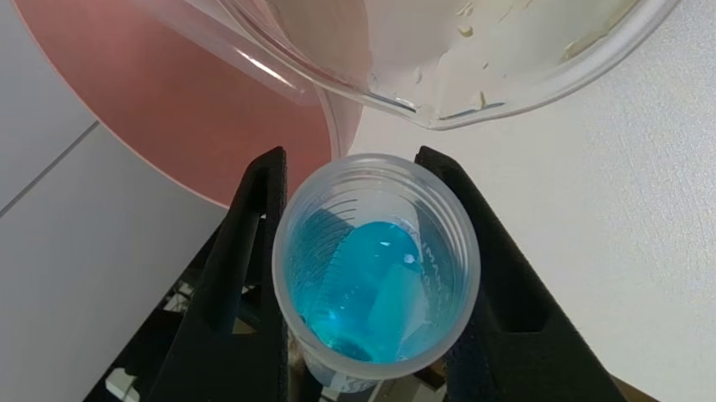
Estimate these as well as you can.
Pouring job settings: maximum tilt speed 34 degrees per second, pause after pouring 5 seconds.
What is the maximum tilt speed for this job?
34 degrees per second
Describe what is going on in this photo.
A black two-fingered gripper holds a small translucent cup with bright blue liquid in it over a pale surface. Beyond it are a clear container with residue or droplets inside and a large round pink item. A light grey panel with a dark seam is on the left.
What's the z-distance of the point at (542, 265) from the camera, in inches?
11.9
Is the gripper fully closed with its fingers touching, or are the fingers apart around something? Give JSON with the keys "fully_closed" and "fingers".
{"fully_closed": false, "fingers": "apart, on either side of a small cup"}
So how far away from us is the point at (707, 267) in this picture, in inches?
9.6
How far is the pink bowl at (139, 106) from me, looking through this camera, in inches?
9.8
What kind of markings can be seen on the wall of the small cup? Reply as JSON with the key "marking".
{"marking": "a series of short graduation lines"}
What is the distance between the camera and the point at (226, 127), in inches?
10.1
